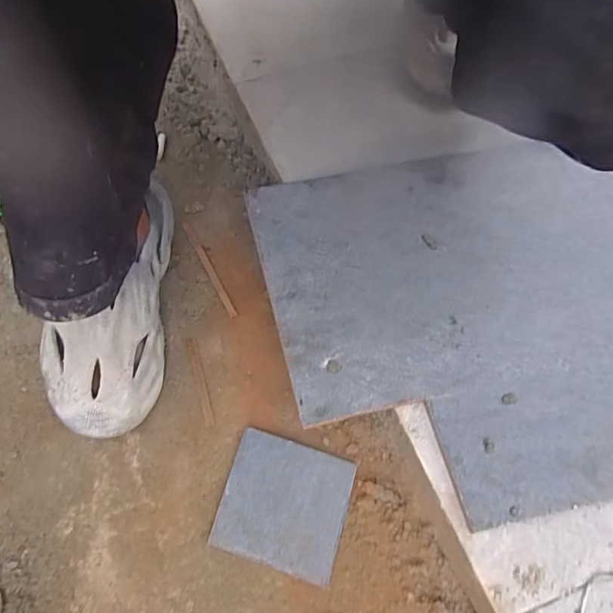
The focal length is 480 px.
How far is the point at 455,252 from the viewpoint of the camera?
1.620 ft

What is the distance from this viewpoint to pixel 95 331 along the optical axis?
42.4 cm

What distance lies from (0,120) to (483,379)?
1.305 ft

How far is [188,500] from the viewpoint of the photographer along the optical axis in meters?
0.42

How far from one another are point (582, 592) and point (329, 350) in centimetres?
27.1

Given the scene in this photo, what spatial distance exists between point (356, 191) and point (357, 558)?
36.1cm

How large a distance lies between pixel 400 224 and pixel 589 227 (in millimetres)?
190

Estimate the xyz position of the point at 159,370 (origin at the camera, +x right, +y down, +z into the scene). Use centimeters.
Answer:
(-14.8, 6.5, 46.1)

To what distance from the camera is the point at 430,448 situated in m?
0.41

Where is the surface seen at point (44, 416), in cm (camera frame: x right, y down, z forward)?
(-25.7, 10.8, 43.8)

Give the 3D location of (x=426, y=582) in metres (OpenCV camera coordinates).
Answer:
(0.102, 0.240, 0.407)

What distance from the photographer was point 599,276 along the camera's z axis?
0.50 metres

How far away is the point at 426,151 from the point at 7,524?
56.1 cm

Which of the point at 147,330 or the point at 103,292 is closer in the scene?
the point at 103,292

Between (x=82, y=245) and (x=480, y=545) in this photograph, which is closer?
(x=82, y=245)

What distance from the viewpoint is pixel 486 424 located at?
41.6 centimetres

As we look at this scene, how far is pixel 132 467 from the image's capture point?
42.5 cm

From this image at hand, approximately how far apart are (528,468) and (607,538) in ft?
0.26

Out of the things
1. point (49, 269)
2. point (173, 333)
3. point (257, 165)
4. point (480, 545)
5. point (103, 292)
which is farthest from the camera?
point (257, 165)

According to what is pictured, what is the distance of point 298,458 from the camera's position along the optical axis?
0.44 m

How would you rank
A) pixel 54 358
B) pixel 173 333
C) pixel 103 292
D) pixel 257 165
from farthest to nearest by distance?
pixel 257 165, pixel 173 333, pixel 54 358, pixel 103 292

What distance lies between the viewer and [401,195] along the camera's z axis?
20.54 inches

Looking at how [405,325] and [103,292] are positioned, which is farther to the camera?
[405,325]
